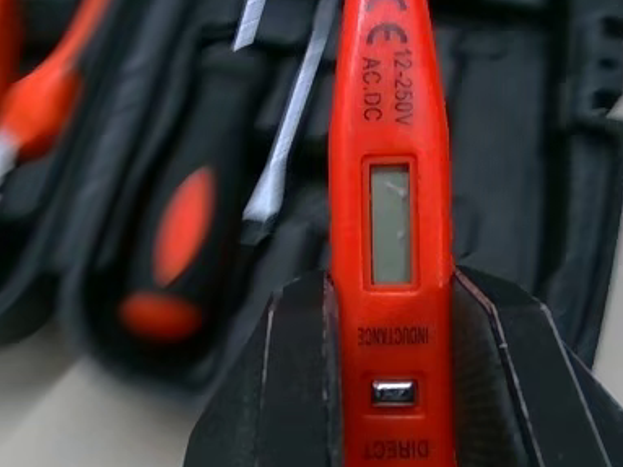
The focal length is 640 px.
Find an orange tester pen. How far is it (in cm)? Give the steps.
Location: (392, 121)
Edge pixels: (330, 239), (450, 237)
Apparent size = sqrt((450 - 330)^2 + (239 - 237)^2) = 120 px
Physical size: about 1.7 cm
Distance = focal length * physical size / apparent size = 640 * 1.7 / 120 = 9.1 cm
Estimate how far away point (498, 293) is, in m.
0.082
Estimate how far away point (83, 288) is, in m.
0.190
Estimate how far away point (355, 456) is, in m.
0.087
